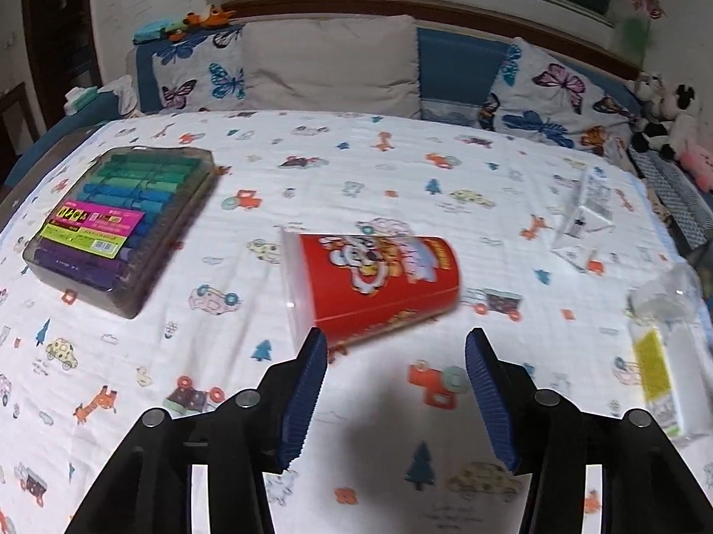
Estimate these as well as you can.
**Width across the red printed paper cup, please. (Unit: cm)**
That'd be about 6 centimeters.

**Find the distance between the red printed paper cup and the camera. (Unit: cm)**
I'd say 19 centimeters.

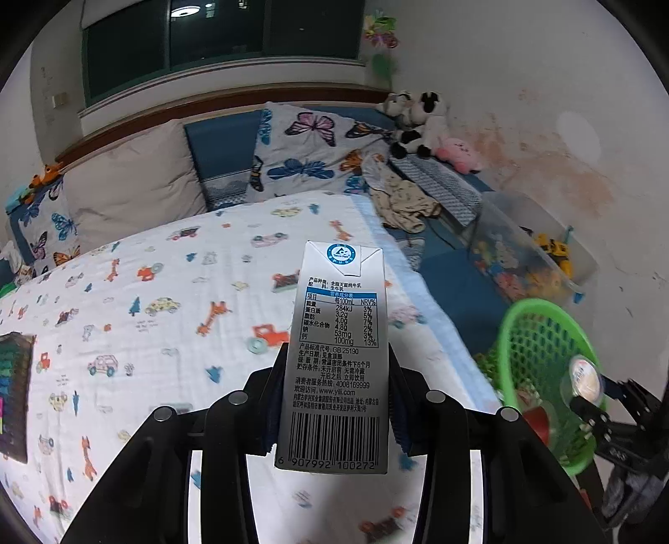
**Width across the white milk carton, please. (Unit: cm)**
That'd be about 4 centimeters.

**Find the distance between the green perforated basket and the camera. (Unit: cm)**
I'd say 34 centimeters.

